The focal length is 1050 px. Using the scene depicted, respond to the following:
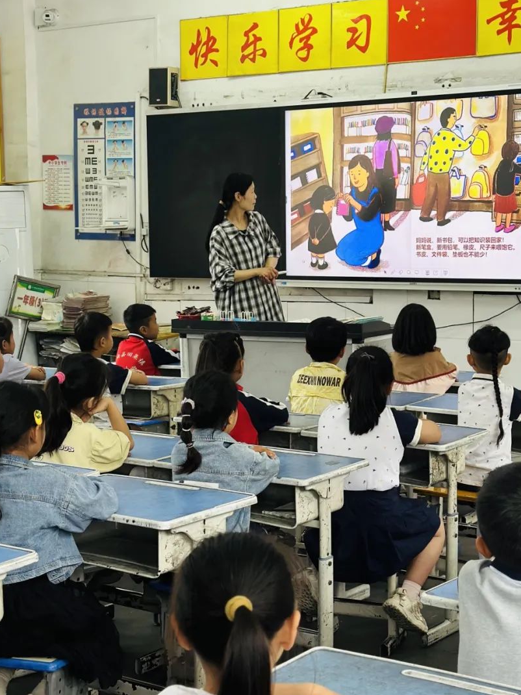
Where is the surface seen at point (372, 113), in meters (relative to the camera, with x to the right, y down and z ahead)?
(0.68, -1.43, 6.39)

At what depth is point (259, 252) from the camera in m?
5.29

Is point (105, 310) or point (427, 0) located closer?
point (427, 0)

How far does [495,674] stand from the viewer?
5.68 ft

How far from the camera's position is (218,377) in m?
2.88

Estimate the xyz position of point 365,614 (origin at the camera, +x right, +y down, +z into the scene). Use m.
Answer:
(0.33, 0.85, 3.35)

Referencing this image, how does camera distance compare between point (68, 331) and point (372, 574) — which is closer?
point (372, 574)

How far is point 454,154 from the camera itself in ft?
20.1

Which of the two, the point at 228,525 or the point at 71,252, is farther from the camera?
the point at 71,252

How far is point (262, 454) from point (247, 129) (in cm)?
435

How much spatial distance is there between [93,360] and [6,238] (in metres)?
4.85

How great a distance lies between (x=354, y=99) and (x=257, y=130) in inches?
29.9

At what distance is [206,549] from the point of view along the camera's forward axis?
1.31 meters

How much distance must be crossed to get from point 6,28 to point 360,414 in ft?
19.8

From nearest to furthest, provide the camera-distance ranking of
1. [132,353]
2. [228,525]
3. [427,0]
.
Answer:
[228,525] → [132,353] → [427,0]

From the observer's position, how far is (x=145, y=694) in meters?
2.76

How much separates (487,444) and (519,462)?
78.4 inches

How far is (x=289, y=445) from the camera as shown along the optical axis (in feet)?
12.6

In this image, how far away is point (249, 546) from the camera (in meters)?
1.31

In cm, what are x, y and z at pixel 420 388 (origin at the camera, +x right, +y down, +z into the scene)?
(69, 18, 453)

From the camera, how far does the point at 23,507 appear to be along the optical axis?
2.42m

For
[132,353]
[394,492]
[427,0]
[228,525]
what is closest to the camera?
[228,525]

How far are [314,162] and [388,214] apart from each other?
2.05ft
